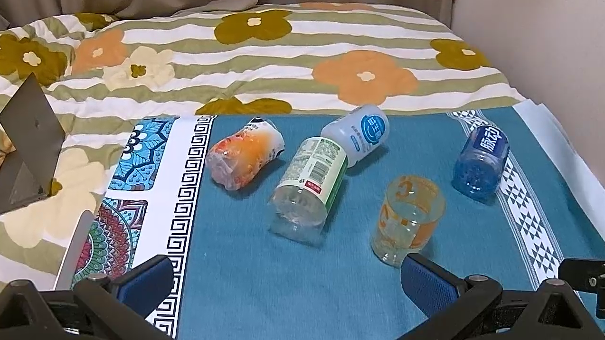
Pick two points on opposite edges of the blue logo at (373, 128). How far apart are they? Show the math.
True size: about 3.6 cm
Opposite edges: (373, 115), (373, 144)
Size in pixels = 144 - 115 = 29 px
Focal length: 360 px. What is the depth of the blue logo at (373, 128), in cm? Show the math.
Depth = focal length * true size / size in pixels = 360 * 3.6 / 29 = 44.7 cm
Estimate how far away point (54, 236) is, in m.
0.606
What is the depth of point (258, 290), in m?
0.341
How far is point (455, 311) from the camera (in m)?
0.077
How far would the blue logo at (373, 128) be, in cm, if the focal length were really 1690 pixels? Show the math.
Depth = focal length * true size / size in pixels = 1690 * 3.6 / 29 = 209.8 cm
